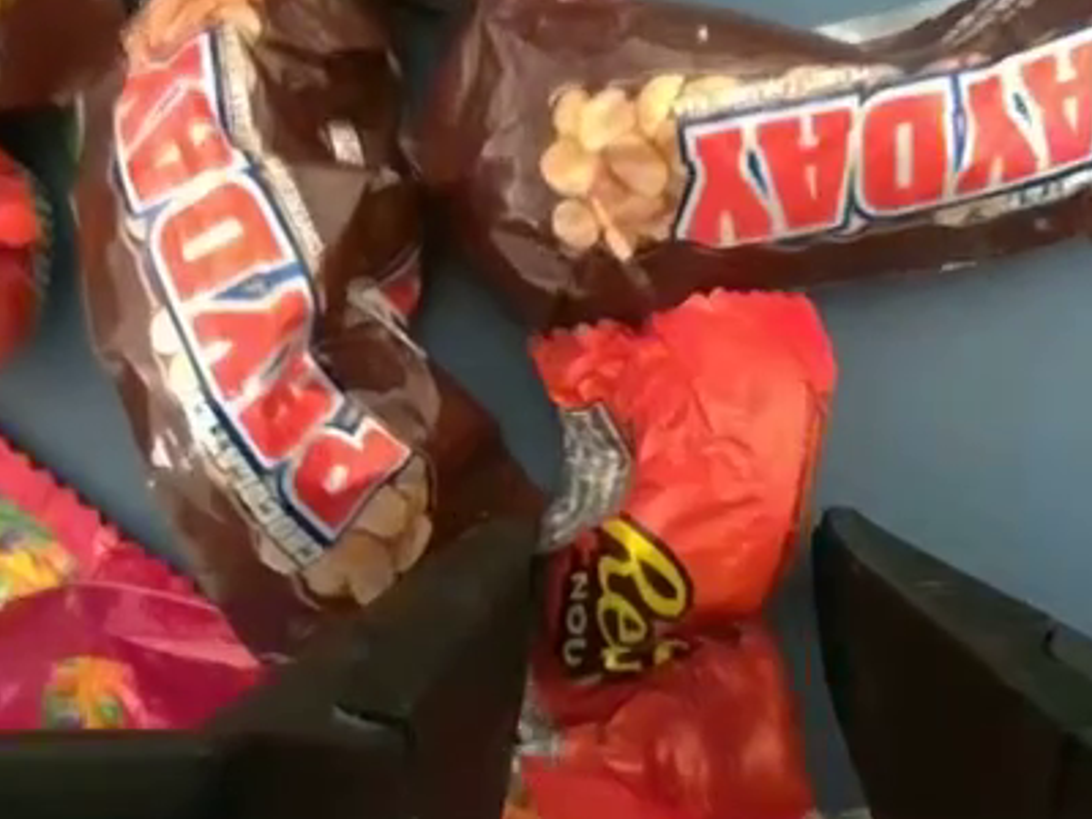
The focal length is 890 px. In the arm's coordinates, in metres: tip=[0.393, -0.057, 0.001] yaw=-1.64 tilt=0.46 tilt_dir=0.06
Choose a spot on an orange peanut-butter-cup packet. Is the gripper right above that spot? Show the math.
Orange peanut-butter-cup packet: pixel (653, 569)
Spot straight below the gripper: (678, 545)
Error right in the image ~ -0.003 m
Error up in the image ~ -0.001 m
Image right, in the arm's axes = (cos(yaw), sin(yaw)) = (cos(-1.64), sin(-1.64)) = (-0.069, -0.998)
Image up, in the arm's axes = (-sin(yaw), cos(yaw)) = (0.998, -0.069)
Move = error right * image right + error up * image up = -0.003 * (-0.069, -0.998) + (-0.001) * (0.998, -0.069) = (-0.001, 0.003) m
New position = tip + move = (0.393, -0.057) + (-0.001, 0.003) = (0.392, -0.054) m
Distance to move = sqrt((-0.001)**2 + 0.003**2) = 0.003 m
Lined up (within 0.02 m)? 0.003 < 0.02, so yes
